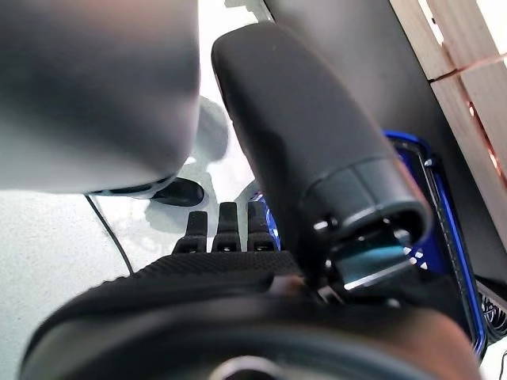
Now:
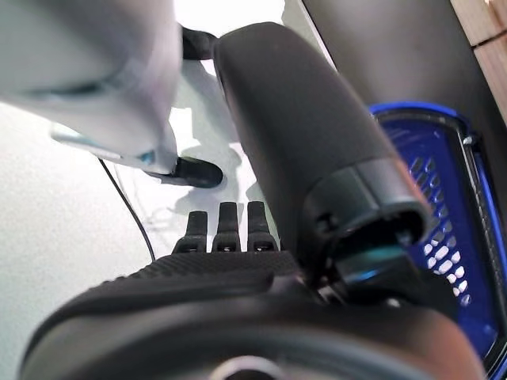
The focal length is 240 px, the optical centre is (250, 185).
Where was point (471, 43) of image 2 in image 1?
[428, 77]
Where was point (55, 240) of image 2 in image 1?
[30, 267]
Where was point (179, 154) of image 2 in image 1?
hidden
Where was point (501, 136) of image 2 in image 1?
[457, 159]
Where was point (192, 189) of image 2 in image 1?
[173, 208]
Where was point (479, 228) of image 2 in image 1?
[442, 241]
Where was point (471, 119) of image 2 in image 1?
[431, 144]
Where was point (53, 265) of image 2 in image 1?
[28, 294]
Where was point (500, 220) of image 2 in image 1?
[460, 234]
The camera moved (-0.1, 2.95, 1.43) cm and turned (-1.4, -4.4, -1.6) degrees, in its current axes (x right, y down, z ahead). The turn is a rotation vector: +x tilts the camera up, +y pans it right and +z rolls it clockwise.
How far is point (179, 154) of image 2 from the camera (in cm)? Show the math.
In image 1: hidden, so can't triangulate
Estimated depth ≈ 59.8 cm
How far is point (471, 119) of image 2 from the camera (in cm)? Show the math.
In image 1: (431, 144)
Lens distortion: small
With the camera's turn undone = (431, 144) rotated by (1.4, 4.4, 1.6) degrees = (464, 141)
Shift in y = 141 − 119 = 22 px
Pixels from centre = 141 − 185 = -44 px
Depth = (focal length × move down − pixels from centre × move ahead) ÷ shift = (240 × 2.95 − (-44) × 1.43) ÷ 22 = (708 − (-62.92)) ÷ 22 = 770.92 ÷ 22 = 35.0 cm
